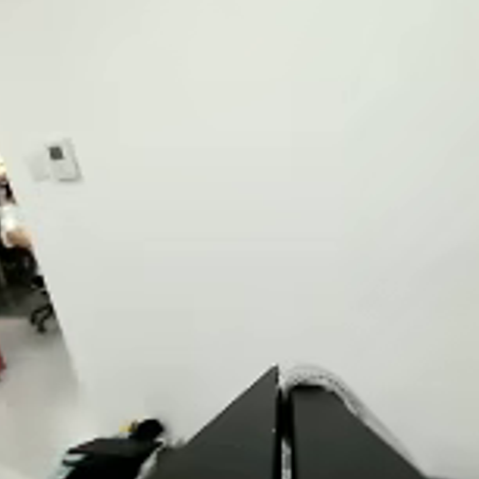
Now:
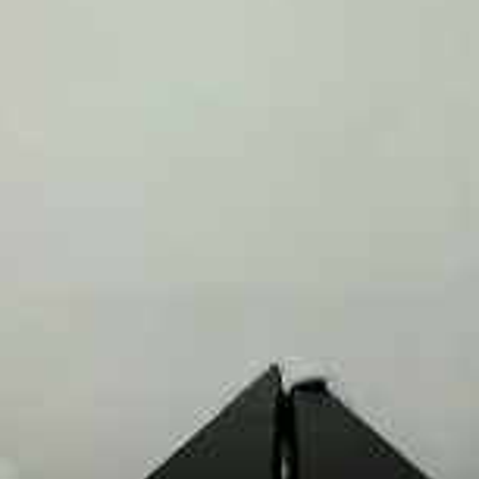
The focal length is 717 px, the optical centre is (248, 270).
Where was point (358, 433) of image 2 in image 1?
on the gripper
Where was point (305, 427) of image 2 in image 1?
on the gripper
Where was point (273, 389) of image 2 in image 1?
on the gripper
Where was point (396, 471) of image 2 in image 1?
on the gripper
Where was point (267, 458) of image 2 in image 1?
on the gripper
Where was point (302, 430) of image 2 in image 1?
on the gripper
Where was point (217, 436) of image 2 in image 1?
on the gripper
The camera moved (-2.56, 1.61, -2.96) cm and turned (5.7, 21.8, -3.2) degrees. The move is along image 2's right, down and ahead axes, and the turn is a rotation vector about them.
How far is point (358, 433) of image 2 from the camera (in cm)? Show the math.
In image 1: it moves with the camera, so can't triangulate
Depth ≈ 15.2 cm
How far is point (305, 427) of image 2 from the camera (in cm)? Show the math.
In image 1: it moves with the camera, so can't triangulate
Depth ≈ 15.8 cm
